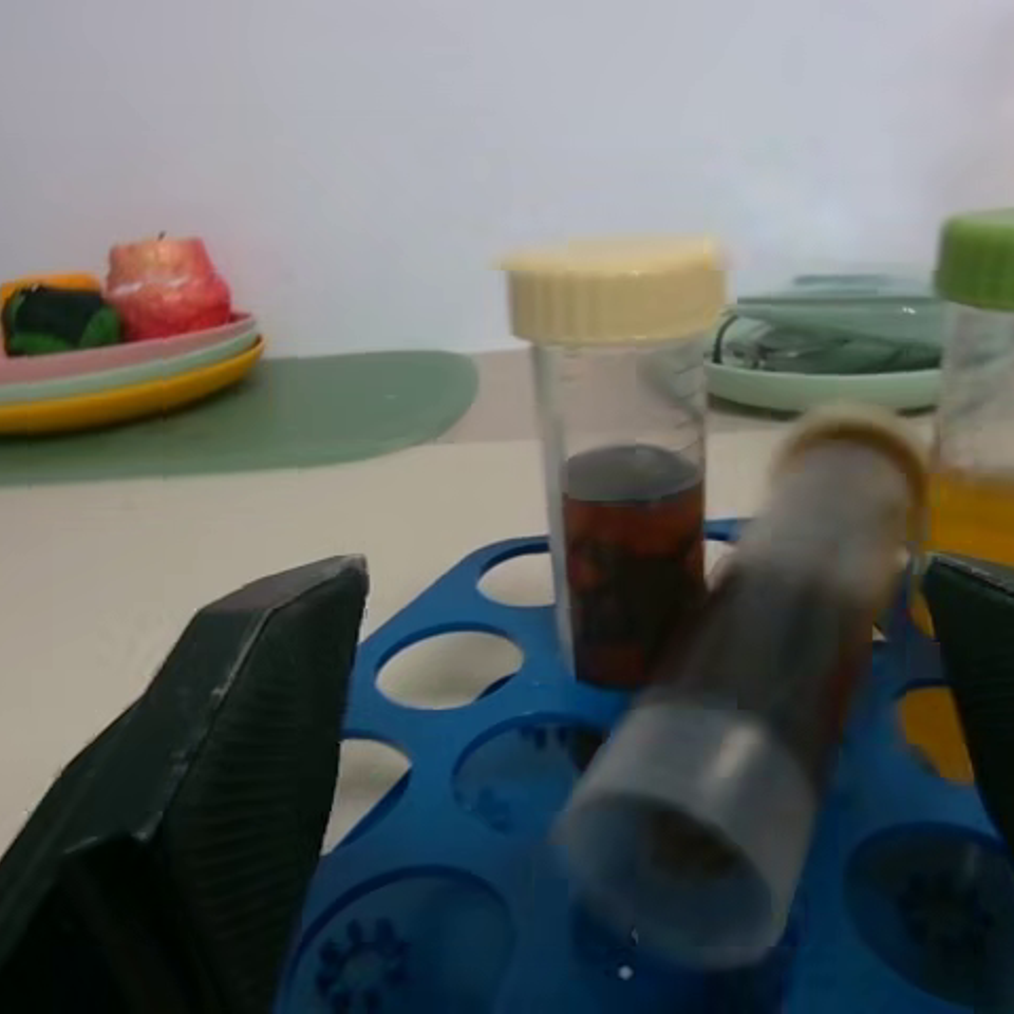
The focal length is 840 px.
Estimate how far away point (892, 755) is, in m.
0.125
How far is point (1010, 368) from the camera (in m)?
0.127
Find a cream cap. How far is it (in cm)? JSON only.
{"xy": [590, 290], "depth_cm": 11.8}
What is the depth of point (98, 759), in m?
0.061
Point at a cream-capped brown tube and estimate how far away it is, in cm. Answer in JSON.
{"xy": [683, 833], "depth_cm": 9.8}
